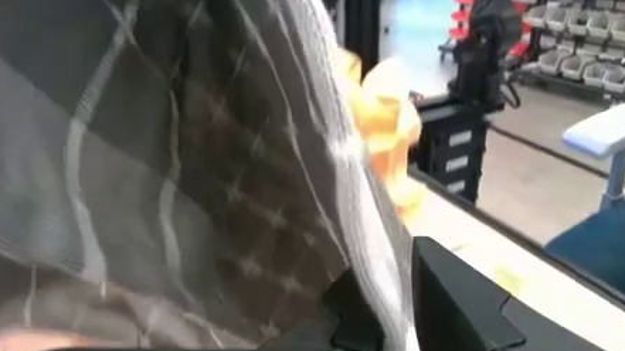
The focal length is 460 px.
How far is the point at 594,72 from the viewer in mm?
2920

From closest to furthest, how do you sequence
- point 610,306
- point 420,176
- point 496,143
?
point 610,306 < point 420,176 < point 496,143

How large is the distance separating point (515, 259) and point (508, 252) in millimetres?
11

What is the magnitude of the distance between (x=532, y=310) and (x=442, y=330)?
0.061ft

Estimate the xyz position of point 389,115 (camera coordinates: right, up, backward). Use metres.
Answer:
(0.067, 0.052, -0.393)

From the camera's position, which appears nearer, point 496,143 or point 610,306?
point 610,306

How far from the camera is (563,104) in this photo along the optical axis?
9.303ft

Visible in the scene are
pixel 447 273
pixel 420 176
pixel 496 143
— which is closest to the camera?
pixel 447 273

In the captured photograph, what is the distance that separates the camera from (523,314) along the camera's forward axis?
0.06m

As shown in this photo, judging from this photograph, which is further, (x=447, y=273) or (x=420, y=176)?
(x=420, y=176)

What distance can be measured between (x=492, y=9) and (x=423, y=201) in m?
0.36

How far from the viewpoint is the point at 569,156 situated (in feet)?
7.07

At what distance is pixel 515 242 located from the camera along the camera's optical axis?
1.379ft

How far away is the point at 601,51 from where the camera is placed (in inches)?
115.24

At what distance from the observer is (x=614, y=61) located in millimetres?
2860

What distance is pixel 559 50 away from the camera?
10.046 feet

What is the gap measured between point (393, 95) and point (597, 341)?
25.2 centimetres

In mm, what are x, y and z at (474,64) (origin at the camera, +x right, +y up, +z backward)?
(247, 170, -679)

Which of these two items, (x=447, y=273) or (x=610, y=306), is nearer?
(x=447, y=273)

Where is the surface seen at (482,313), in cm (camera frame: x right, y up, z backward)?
(2.5, -2.0, -6.5)

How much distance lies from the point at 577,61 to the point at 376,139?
320.8 centimetres

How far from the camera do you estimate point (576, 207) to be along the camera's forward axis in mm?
1747

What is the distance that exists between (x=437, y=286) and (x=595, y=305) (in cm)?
34.7
